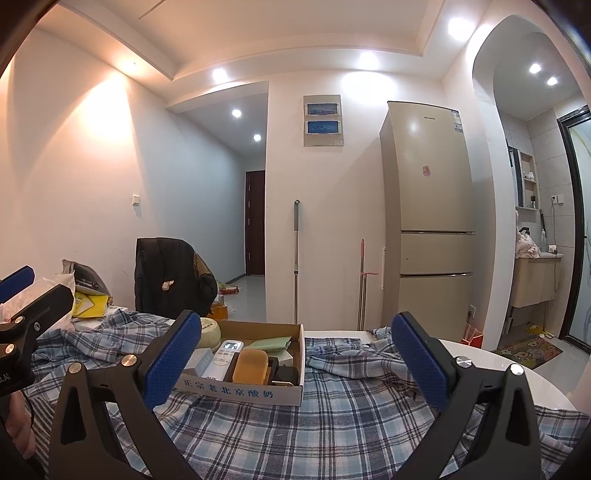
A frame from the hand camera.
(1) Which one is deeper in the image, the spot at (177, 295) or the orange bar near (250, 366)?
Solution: the spot at (177, 295)
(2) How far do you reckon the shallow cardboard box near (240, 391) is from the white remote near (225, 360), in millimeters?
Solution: 89 mm
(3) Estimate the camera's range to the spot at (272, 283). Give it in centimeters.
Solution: 179.9 cm
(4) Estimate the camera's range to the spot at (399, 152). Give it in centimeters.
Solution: 112.5 cm
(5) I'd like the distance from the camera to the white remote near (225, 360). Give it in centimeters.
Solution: 32.0 cm
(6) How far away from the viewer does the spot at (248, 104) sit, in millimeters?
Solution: 2277 mm
